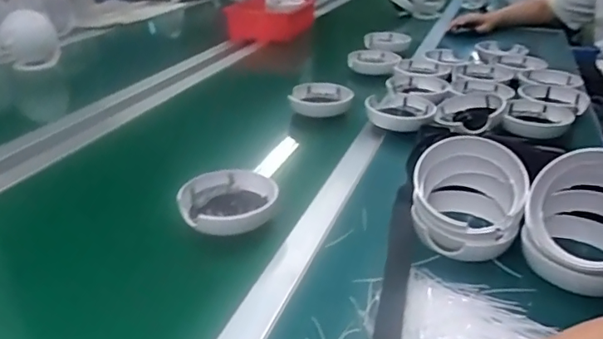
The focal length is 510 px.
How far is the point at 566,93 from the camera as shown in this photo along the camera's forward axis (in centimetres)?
94.7

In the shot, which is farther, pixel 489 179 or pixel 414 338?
pixel 489 179

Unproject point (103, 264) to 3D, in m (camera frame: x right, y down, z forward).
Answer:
(-0.376, 0.181, 0.974)

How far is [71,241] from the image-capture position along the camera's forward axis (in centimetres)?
94.5

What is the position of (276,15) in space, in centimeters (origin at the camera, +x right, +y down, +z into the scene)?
(-6.8, -41.6, 138.5)

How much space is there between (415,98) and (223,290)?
0.546m

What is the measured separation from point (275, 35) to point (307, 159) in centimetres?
58.5

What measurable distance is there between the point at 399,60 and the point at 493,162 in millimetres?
568

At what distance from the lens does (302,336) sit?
46.4cm

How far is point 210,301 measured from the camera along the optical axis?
3.462 ft

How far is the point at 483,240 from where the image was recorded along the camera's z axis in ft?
1.796

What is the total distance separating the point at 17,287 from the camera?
91.1 centimetres

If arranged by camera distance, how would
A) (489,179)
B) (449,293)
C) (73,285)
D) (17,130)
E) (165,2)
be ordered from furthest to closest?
(165,2) > (17,130) > (73,285) > (489,179) > (449,293)

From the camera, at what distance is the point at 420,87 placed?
100.0cm

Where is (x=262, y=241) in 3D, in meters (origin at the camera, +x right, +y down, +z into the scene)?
(-0.080, 0.149, 1.060)

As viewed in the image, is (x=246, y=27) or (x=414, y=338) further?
(x=246, y=27)

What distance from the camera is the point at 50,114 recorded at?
4.299 feet

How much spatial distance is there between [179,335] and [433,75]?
0.743 metres

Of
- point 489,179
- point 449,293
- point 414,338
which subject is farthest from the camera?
point 489,179

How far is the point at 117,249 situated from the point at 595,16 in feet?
4.777

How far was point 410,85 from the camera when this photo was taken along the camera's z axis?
39.45 inches

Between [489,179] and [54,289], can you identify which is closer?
[489,179]

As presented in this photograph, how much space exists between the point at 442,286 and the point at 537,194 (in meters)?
0.144
